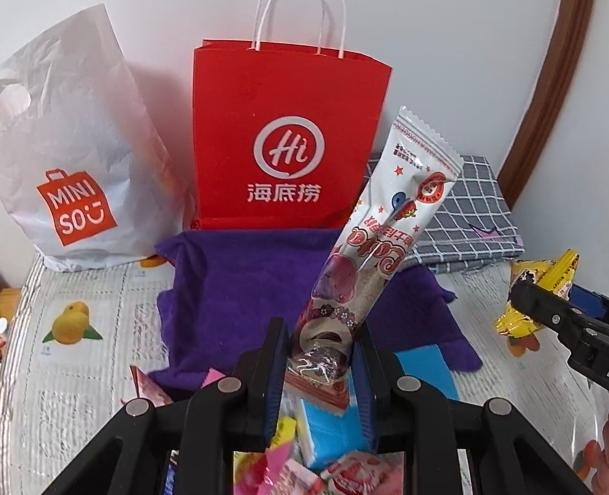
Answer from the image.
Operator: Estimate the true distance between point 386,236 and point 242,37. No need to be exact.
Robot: That's roughly 372 mm.
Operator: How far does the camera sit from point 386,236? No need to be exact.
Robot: Its depth is about 104 mm.
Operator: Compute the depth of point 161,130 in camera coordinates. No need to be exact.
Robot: Estimated at 390 mm.
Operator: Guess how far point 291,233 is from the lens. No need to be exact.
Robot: I'd estimate 423 mm.
